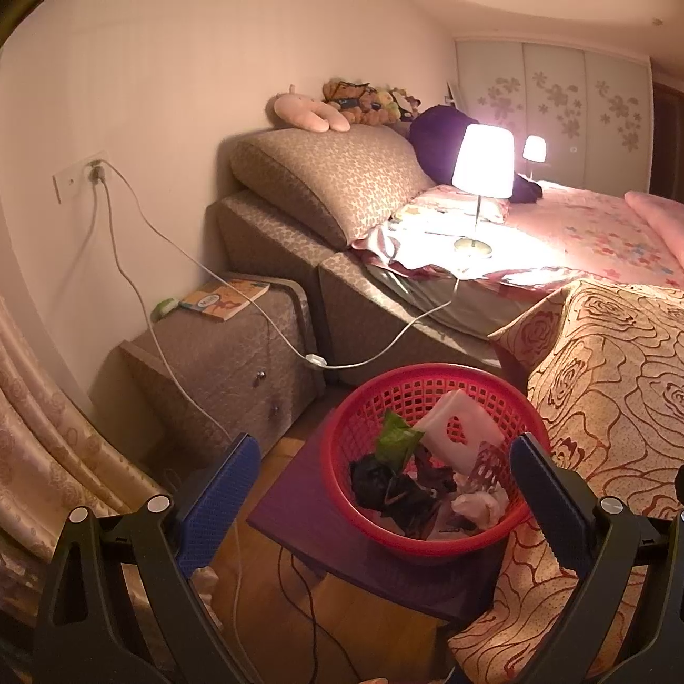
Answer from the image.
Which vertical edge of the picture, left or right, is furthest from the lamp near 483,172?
left
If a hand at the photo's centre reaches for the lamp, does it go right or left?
right
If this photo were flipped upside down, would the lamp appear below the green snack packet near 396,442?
yes
